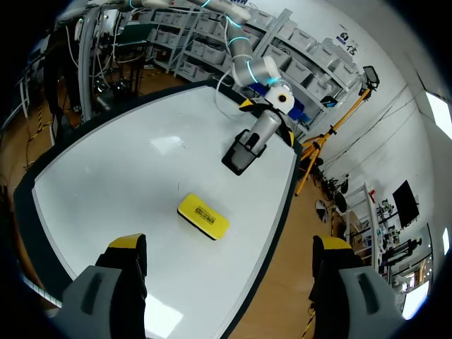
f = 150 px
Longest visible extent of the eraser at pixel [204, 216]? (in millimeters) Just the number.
111
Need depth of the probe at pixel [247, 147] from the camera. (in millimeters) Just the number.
375
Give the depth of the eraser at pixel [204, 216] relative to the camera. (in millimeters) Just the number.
293
